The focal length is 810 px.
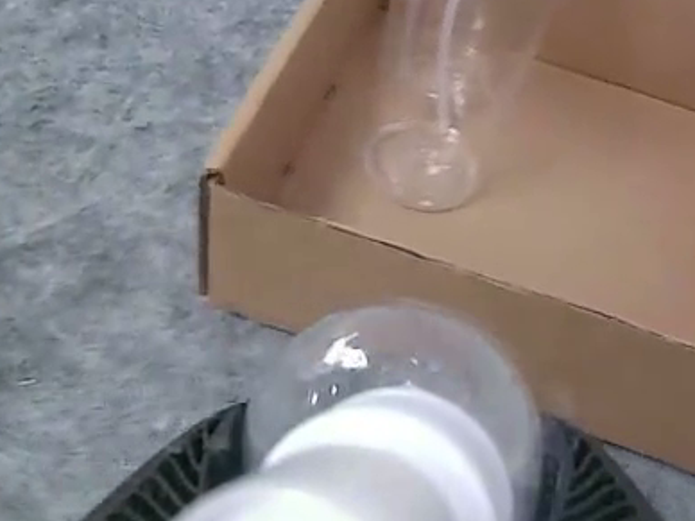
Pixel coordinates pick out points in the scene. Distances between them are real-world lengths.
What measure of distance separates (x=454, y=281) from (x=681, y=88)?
17.2cm

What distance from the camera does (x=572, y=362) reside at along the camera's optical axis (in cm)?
19.3

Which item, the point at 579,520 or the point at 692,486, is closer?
the point at 579,520

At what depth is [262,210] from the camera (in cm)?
18.4

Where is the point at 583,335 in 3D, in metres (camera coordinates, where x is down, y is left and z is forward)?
(0.017, -0.054, 0.184)

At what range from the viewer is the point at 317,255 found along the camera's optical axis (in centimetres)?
19.1

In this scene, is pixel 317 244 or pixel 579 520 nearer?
pixel 579 520

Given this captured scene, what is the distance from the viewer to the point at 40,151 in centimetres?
24.8

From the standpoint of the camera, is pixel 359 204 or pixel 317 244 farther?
pixel 359 204

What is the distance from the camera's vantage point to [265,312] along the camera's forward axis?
0.22 meters

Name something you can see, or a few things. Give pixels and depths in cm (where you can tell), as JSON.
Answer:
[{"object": "box wall", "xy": [325, 274], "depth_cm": 19.7}, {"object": "clear bottle", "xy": [387, 382]}]

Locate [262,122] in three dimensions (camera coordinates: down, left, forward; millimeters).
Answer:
(-35, 21, 205)

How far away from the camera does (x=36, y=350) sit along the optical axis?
210 mm

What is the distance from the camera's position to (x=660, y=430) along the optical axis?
0.670 feet

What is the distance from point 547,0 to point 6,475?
173 mm

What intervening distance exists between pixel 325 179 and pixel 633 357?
113 mm

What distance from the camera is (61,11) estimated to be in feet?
0.94
